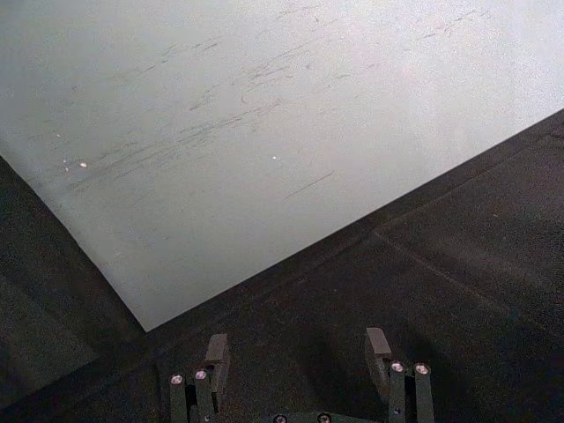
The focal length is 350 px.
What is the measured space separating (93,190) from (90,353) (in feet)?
0.972

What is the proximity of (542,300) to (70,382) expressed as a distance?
0.491 meters

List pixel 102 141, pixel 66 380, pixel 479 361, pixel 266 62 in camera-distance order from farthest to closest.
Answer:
pixel 266 62 → pixel 102 141 → pixel 66 380 → pixel 479 361

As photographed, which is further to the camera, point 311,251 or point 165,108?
point 165,108

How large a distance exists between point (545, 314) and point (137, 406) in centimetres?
36.9

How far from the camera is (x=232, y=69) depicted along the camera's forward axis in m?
0.643

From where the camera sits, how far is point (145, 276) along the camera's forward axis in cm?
71.0

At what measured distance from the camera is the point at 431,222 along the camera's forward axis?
40.5 centimetres

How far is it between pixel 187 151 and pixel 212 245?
0.675ft

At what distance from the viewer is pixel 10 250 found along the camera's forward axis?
1.764 feet

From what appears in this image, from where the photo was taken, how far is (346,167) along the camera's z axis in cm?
78.6

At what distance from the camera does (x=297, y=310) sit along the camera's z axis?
359 millimetres

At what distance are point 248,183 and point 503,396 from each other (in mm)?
561

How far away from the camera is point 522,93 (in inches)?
35.27

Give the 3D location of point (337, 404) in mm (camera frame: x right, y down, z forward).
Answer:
(41, 152, 265)

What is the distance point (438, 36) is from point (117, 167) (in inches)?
28.62

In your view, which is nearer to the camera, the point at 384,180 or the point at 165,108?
the point at 165,108

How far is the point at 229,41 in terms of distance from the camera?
627 millimetres

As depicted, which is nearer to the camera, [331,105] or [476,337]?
[476,337]

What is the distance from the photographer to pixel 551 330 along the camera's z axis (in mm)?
269

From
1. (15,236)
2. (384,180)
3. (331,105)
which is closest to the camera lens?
(15,236)

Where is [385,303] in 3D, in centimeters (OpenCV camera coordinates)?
(9.8, 9.3, 33.2)

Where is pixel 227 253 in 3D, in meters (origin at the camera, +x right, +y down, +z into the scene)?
(-0.121, 0.102, 0.755)
